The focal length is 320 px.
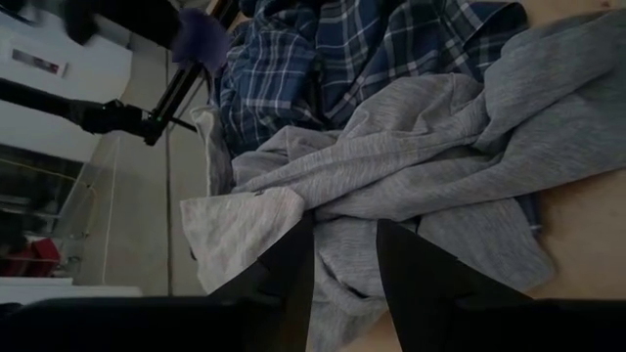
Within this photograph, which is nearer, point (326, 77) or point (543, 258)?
point (543, 258)

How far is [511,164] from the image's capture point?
0.540 feet

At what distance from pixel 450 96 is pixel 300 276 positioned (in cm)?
16.7

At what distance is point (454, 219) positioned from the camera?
0.590 ft

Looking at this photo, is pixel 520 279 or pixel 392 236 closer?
pixel 392 236

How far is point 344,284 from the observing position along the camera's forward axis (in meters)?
0.17

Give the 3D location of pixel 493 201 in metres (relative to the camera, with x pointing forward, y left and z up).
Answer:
(0.177, -0.099, -0.014)

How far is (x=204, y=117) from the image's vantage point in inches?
13.96

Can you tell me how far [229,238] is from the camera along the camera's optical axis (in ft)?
0.69

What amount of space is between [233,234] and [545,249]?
0.19 m

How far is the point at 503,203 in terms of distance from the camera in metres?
0.17

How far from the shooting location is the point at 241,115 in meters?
0.35

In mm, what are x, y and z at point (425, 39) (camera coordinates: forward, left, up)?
(237, -83, 104)

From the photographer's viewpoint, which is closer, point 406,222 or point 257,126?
point 406,222

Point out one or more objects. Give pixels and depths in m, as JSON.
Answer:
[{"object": "grey garment", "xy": [430, 147], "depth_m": 0.182}]

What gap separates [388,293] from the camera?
92mm

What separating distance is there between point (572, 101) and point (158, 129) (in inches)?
31.05

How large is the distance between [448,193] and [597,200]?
0.269 ft
